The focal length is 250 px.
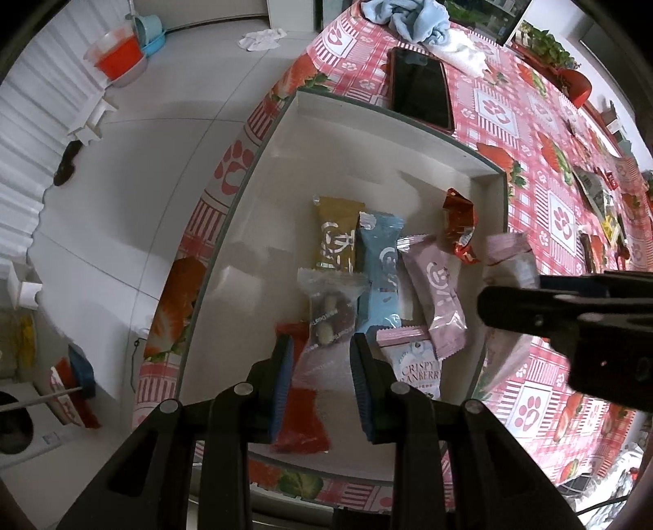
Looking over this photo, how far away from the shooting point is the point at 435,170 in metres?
0.21

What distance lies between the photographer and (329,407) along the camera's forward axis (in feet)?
0.58

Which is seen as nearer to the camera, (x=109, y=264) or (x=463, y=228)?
(x=463, y=228)

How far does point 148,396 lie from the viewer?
0.502ft

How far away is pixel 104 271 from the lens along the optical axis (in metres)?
0.75

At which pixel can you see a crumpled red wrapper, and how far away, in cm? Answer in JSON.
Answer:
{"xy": [461, 224], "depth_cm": 17.6}

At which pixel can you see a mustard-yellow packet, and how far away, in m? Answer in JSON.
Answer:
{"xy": [337, 232], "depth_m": 0.177}

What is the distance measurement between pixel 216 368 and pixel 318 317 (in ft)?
0.31

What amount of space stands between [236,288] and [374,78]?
28.1cm

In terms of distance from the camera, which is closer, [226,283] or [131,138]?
[226,283]

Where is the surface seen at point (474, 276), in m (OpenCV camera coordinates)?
(0.135, -0.001, 0.194)

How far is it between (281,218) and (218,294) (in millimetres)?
76

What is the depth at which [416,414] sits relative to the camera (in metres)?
0.06

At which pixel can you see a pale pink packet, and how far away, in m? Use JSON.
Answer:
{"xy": [437, 294], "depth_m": 0.174}

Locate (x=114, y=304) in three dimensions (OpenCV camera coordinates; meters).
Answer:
(-0.804, 0.107, 0.732)

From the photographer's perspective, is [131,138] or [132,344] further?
[131,138]

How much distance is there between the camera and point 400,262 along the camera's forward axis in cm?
19.2

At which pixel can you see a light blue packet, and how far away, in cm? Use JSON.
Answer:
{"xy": [380, 269], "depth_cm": 17.5}

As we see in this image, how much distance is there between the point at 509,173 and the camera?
0.21 metres

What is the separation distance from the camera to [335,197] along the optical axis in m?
0.20

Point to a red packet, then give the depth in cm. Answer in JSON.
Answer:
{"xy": [302, 424], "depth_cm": 16.2}

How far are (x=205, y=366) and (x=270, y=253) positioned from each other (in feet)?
0.34
